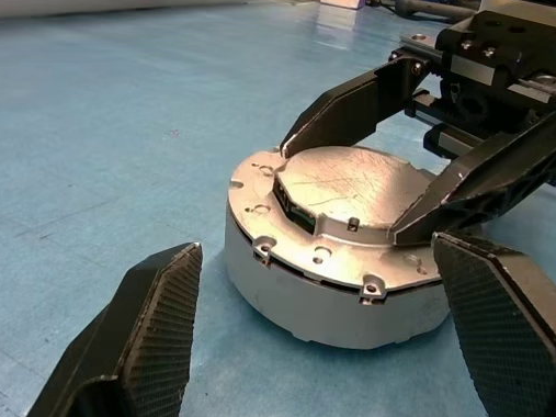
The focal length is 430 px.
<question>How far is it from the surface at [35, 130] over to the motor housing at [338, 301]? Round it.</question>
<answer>~24 cm</answer>
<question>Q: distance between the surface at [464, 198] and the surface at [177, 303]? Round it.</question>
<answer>~9 cm</answer>
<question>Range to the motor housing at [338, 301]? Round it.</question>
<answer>~13 cm</answer>
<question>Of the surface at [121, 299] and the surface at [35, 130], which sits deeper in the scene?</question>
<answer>The surface at [35, 130]</answer>
